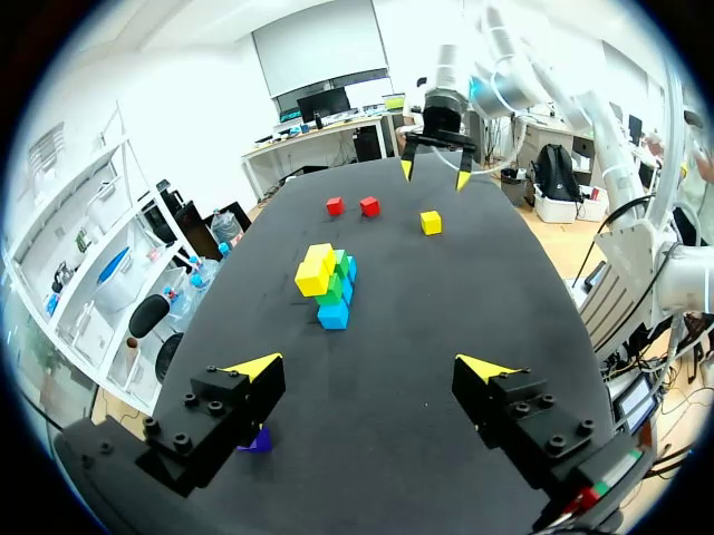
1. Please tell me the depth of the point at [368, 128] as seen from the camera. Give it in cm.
223.1
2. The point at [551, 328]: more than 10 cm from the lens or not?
yes
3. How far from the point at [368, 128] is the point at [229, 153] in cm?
167.8
